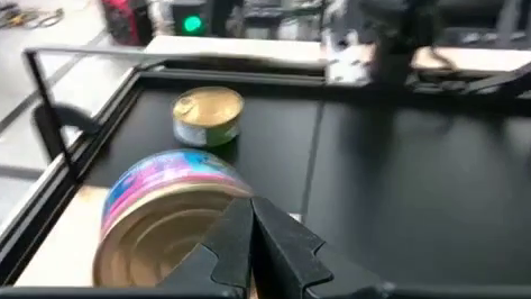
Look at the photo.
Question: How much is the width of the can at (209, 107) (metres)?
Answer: Maybe 0.078 m.

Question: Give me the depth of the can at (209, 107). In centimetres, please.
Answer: 44.9 cm.

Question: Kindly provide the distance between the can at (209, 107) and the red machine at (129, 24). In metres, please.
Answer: approx 2.358 m

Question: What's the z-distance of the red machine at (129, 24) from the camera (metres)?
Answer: Its depth is about 2.559 m.

